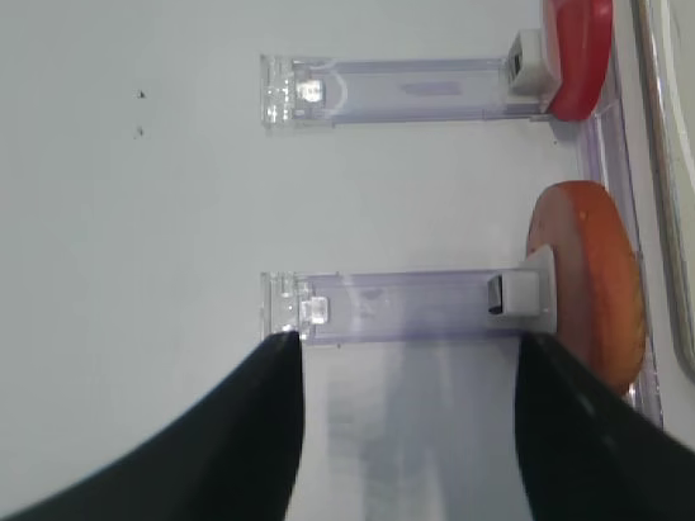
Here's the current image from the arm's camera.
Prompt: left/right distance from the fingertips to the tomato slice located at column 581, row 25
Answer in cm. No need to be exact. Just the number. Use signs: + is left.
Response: -7

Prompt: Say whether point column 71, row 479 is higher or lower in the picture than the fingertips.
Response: lower

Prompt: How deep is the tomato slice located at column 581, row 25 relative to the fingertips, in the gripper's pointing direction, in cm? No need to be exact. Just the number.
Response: 17

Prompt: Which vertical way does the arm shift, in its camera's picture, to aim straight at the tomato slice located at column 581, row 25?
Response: up

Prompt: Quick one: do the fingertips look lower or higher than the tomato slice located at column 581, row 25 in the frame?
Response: lower

